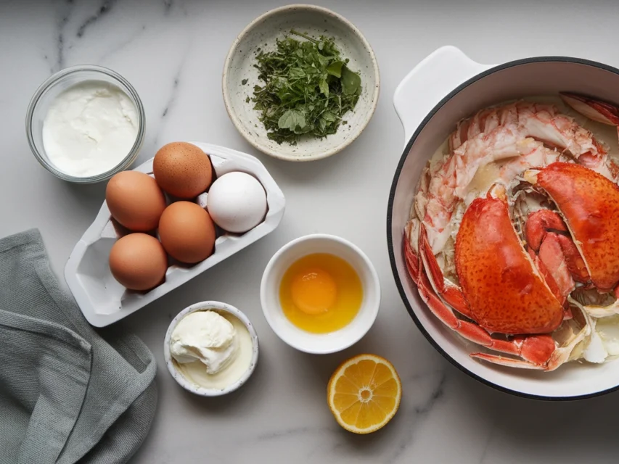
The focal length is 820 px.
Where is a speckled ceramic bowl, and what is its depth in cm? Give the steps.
Location: (178, 371)
Endpoints: (196, 394), (223, 303)
Span in the image = √((223 − 196)² + (394 − 303)²) = 95 px
True span ≈ 7.3 cm
Distance = focal length × true span / span in the image = 820 × 7.3 / 95 = 63.0 cm
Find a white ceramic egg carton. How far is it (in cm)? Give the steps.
Location: (104, 234)
Endpoints: (73, 296), (273, 179)
Span in the image = √((273 − 73)² + (296 − 179)²) = 232 px
True span ≈ 17.5 cm
Distance = focal length × true span / span in the image = 820 × 17.5 / 232 = 61.9 cm
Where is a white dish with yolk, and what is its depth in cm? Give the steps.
Location: (318, 293)
Endpoints: (286, 244), (353, 344)
Span in the image = √((353 − 286)² + (344 − 244)²) = 120 px
True span ≈ 9.3 cm
Distance = focal length × true span / span in the image = 820 × 9.3 / 120 = 63.6 cm
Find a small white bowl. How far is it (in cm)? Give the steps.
Location: (305, 336)
Endpoints: (293, 240), (344, 348)
Span in the image = √((344 − 293)² + (348 − 240)²) = 119 px
True span ≈ 9.1 cm
Distance = focal length × true span / span in the image = 820 × 9.1 / 119 = 62.7 cm
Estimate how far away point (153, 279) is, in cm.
60.7
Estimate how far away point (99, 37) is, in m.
0.675
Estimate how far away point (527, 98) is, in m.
0.629
